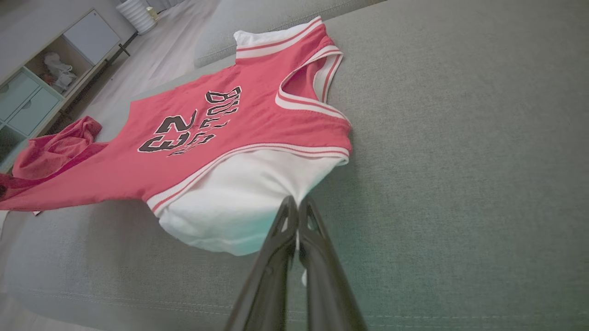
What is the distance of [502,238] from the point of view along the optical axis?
156mm

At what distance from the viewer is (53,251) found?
342 millimetres

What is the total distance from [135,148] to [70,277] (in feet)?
0.674

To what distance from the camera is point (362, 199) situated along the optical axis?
0.664 feet

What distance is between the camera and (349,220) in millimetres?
200

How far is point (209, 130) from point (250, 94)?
0.076m

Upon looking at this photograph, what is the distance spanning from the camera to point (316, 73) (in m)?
0.289

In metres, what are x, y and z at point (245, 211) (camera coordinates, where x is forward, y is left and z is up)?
(0.137, 0.030, -0.017)

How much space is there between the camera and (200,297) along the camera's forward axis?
0.225m

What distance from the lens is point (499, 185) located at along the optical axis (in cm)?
17.0

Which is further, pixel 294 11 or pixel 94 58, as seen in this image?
pixel 94 58

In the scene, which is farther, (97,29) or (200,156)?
(97,29)

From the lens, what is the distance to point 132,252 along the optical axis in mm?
278

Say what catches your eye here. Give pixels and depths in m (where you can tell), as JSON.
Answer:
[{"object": "cabinet", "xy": [42, 78]}, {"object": "jersey", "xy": [207, 119], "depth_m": 0.320}]

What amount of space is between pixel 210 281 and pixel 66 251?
11.17 inches

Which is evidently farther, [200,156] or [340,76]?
[340,76]

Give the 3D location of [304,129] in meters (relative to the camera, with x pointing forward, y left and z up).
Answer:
(0.203, -0.009, 0.049)

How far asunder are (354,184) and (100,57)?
3.014 m
